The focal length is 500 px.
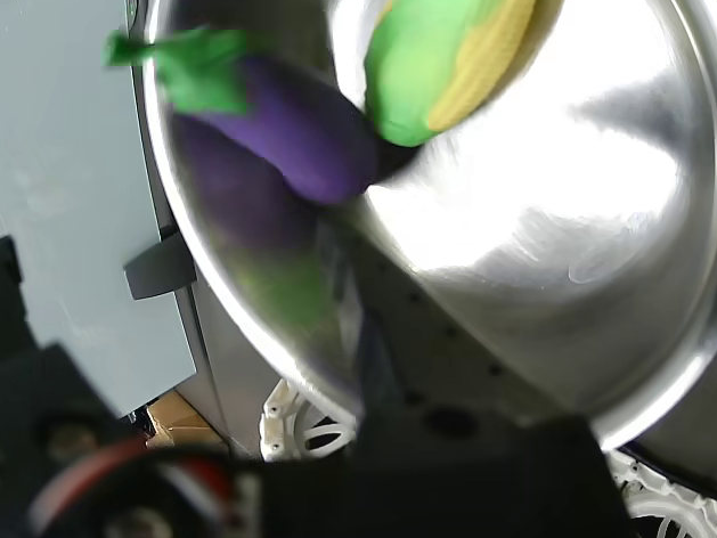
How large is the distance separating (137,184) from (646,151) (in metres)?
0.39

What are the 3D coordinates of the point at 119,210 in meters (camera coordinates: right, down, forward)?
(-0.213, -0.053, 0.396)

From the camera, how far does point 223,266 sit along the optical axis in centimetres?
21.0

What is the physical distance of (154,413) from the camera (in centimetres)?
65.6

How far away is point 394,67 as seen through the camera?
16.7cm

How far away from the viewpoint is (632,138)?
0.513ft

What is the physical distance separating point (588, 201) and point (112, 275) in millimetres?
401

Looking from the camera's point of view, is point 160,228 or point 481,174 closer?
point 481,174

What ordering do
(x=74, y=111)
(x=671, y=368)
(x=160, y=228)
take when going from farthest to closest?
(x=160, y=228), (x=74, y=111), (x=671, y=368)

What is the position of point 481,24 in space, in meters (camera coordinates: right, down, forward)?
(0.042, -0.082, 0.143)

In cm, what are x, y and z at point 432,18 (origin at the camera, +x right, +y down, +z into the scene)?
(2.6, -8.5, 14.8)

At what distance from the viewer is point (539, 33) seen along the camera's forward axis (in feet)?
0.53

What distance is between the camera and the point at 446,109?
6.80 inches

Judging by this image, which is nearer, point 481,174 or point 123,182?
point 481,174

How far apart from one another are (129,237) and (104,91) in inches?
5.48

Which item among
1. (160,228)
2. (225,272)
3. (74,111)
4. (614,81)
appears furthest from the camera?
(160,228)

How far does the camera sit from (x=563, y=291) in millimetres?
197

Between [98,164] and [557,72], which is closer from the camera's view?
[557,72]

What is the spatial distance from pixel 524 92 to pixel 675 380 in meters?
0.13

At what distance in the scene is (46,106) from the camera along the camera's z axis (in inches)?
12.25

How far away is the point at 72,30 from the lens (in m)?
0.30

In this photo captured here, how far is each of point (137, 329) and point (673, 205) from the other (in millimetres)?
466

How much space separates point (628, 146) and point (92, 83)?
1.254 feet
